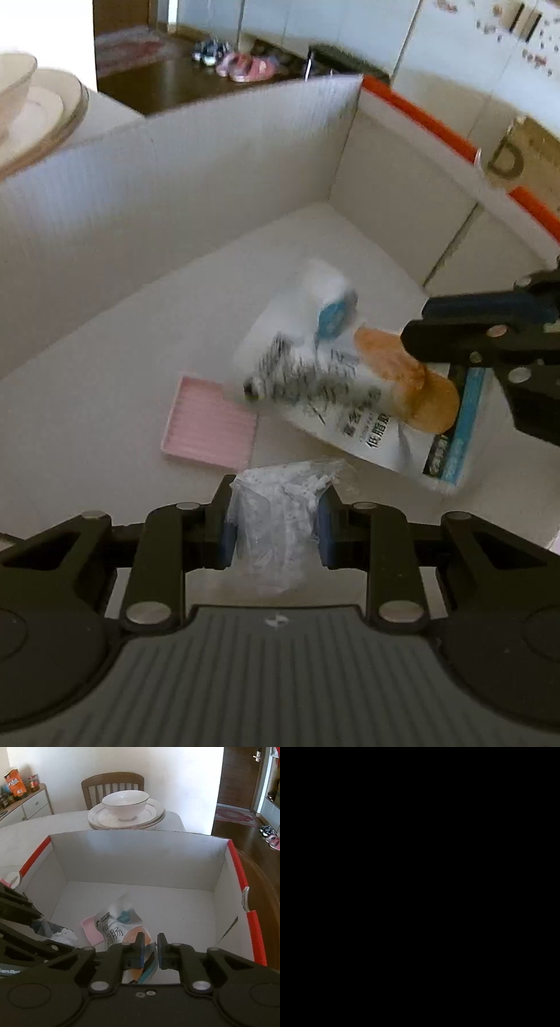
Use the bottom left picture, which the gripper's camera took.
1. distance from the spot at pixel <109, 826> to the wooden chair at <112, 788>? I need it in meters.
approx. 0.85 m
2. distance from the spot at pixel <213, 755> to the spot at pixel <98, 883>? I need it in meters.
approx. 1.09 m
3. distance from the pink card at <91, 930> to the box at <234, 904>? I need it in meters.
approx. 0.19 m
4. distance from the spot at pixel <146, 840> to the spot at pixel <123, 827>? I need it in meters.
approx. 0.14 m
5. distance from the spot at pixel <194, 800> to the spot at pixel <202, 904>? I need it in meters.
approx. 1.05 m
6. Quick one: depth of the spot at pixel <146, 840>? I need it in meters.
approx. 0.23 m
7. What distance separates the wooden chair at <112, 788> from the camera? I need it in meters.
approx. 1.04 m
